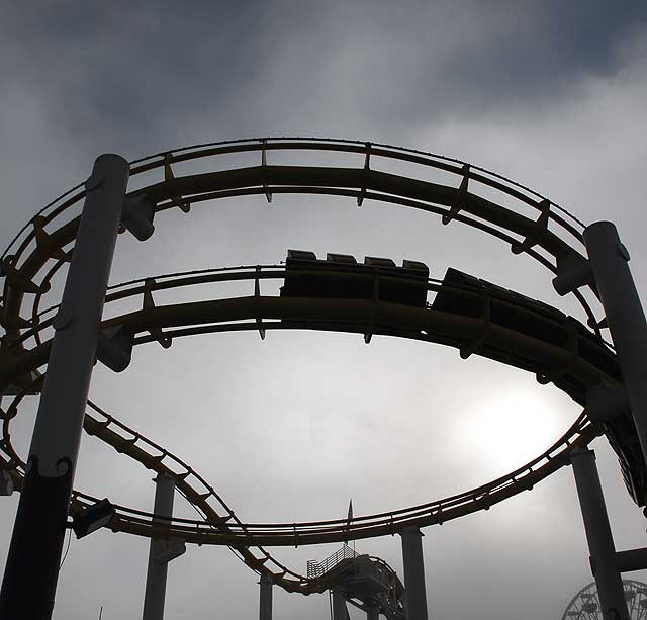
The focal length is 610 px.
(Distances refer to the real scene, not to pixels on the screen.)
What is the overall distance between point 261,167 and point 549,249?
6.90m

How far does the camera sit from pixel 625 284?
12359mm

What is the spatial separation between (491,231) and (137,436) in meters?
12.3

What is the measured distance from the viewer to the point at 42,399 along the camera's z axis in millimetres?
9109

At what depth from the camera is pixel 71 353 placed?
372 inches

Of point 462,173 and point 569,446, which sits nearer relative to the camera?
point 462,173

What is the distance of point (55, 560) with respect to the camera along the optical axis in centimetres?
824

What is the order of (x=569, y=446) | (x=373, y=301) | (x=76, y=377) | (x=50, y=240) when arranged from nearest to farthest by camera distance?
(x=76, y=377) < (x=373, y=301) < (x=50, y=240) < (x=569, y=446)

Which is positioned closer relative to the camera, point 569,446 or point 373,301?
point 373,301

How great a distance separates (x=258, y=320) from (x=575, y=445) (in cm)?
1067

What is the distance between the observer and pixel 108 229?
10.8 metres

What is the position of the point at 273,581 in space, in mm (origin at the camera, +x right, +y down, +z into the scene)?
(-2200, 11908, 26719)

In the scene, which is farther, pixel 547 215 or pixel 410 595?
pixel 410 595

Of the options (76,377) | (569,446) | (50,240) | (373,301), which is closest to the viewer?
(76,377)

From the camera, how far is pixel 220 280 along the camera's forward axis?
11367 millimetres

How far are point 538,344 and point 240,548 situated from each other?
51.6 feet

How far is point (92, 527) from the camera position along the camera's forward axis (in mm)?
8789

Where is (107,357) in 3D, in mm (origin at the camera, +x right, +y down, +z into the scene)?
(-3886, 856, 10945)

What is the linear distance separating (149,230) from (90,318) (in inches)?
130

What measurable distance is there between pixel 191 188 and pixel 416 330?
5802 mm

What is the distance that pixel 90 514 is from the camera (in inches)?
349

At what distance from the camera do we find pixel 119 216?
11.1 m

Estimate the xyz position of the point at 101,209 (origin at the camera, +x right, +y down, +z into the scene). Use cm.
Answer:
(-398, -179, 1090)
